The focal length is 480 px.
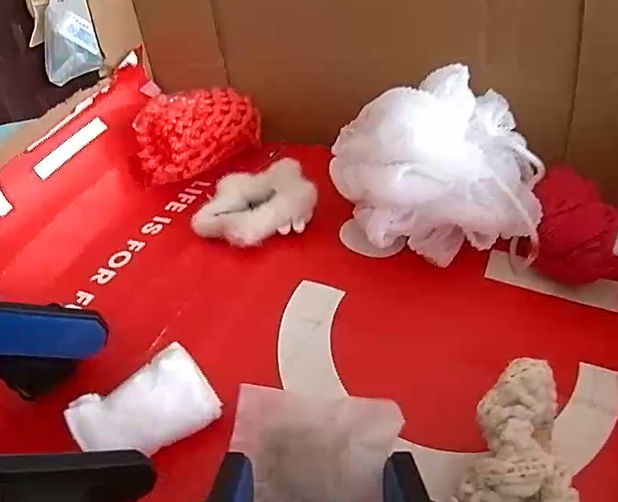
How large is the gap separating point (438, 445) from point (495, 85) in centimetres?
18.3

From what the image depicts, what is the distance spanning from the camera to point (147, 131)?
27.0 centimetres

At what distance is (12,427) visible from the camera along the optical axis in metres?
0.156

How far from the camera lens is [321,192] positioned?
0.855 feet

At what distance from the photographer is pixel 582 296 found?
0.186m

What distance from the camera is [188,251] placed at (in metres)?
0.234

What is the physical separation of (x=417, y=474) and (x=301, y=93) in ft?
0.791

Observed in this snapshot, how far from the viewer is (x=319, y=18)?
25.1 centimetres

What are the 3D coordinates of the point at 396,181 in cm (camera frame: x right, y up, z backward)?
(3.3, 2.7, -18.2)

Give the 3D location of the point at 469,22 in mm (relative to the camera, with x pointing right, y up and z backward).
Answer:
(79, 119, -215)

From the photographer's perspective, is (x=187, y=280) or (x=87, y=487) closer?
(x=87, y=487)

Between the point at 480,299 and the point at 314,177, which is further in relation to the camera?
the point at 314,177

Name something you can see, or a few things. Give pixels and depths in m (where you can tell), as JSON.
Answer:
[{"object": "thin white sachet pouch", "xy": [315, 483], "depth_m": 0.126}, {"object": "fluffy white scrunchie", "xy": [256, 200], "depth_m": 0.245}, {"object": "red yarn ball", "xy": [578, 232], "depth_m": 0.176}, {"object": "black pom", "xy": [32, 373], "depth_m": 0.162}, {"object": "cloth", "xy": [150, 401], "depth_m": 0.143}, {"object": "white mesh puff", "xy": [433, 185]}]

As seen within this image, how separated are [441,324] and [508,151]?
79 millimetres

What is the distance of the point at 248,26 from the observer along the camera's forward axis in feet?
0.896

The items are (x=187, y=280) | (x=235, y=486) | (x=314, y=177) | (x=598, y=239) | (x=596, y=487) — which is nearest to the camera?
(x=235, y=486)

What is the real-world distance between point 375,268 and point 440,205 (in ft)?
0.142

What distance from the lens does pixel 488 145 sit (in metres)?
0.187
